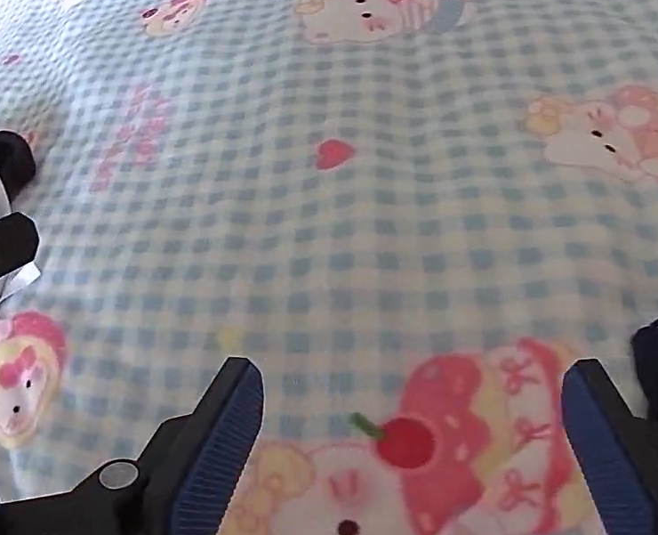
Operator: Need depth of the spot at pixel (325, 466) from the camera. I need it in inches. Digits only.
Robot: 11.3
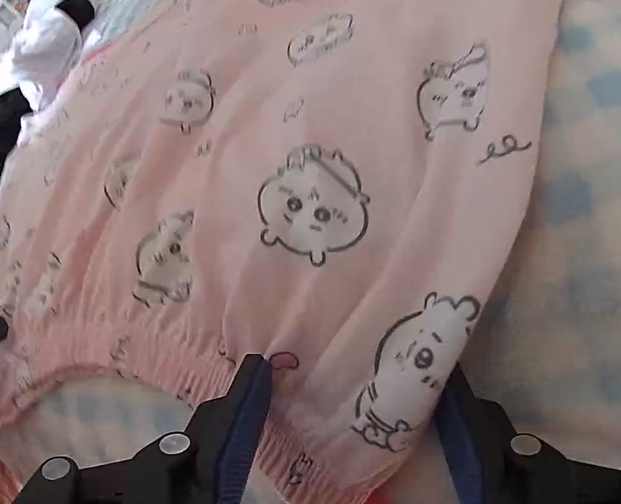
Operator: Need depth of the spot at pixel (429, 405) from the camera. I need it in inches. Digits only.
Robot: 3.6
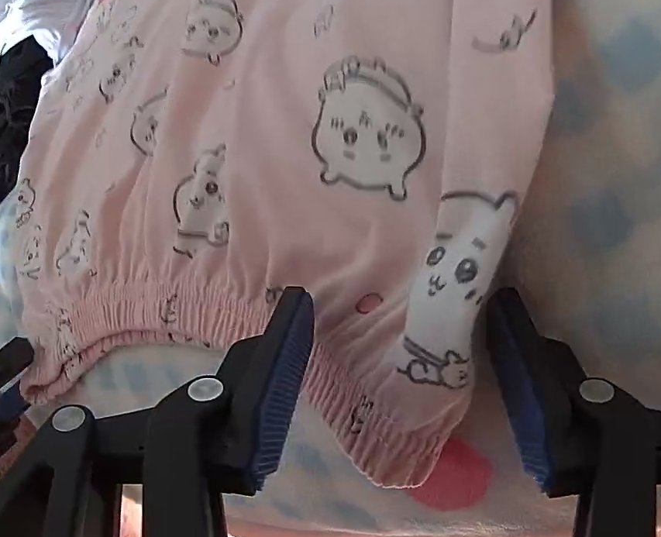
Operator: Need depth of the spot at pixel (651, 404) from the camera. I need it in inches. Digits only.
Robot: 3.3
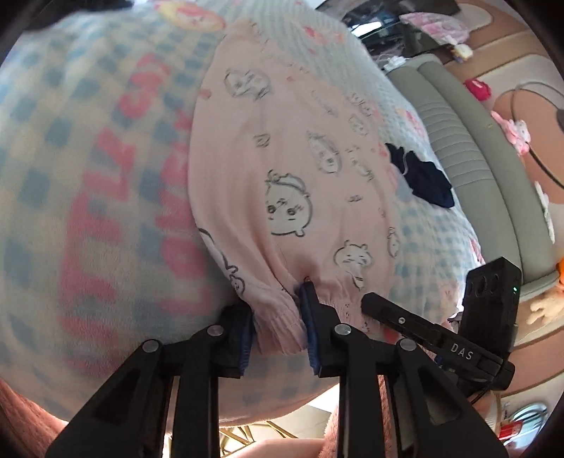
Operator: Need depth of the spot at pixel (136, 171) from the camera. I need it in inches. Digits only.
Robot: 3.2
